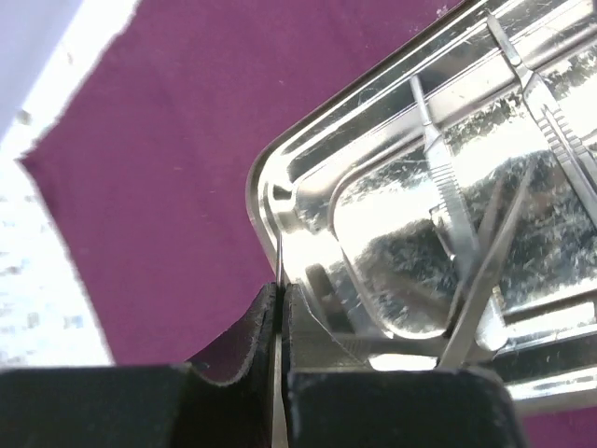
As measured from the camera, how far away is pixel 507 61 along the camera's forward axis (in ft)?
0.482

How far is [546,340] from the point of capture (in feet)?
0.502

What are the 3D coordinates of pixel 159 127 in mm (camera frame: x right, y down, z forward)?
(-102, -70, 253)

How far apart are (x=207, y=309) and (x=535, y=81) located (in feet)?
0.747

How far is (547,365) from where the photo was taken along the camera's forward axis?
0.154 m

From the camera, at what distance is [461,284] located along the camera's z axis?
6.60 inches

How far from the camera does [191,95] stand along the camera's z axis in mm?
234

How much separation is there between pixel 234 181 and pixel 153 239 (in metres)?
0.093

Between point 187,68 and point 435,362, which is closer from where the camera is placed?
point 435,362

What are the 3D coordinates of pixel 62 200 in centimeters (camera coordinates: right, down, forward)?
(-22.2, -2.5, 32.9)

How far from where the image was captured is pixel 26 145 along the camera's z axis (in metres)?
0.351

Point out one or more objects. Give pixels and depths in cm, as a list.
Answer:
- small shiny rectangular steel tray [266,182]: 21.2 cm

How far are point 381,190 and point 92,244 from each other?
0.263 metres

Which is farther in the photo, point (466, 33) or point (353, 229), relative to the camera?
point (353, 229)

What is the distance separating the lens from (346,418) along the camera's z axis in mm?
30

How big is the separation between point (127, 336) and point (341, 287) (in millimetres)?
214

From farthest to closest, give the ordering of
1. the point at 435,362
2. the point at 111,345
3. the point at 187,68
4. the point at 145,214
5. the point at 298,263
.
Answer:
the point at 111,345
the point at 145,214
the point at 187,68
the point at 298,263
the point at 435,362

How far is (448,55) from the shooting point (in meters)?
0.157
